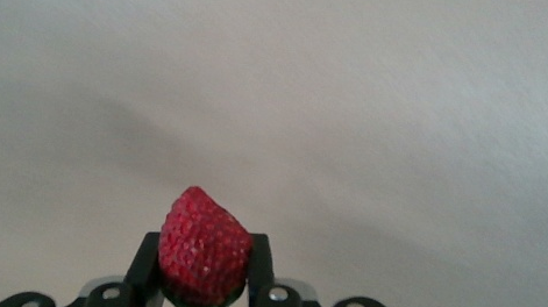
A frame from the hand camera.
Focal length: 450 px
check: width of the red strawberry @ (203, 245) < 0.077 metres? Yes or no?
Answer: yes
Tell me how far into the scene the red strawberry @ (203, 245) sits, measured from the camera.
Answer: around 13.5 centimetres
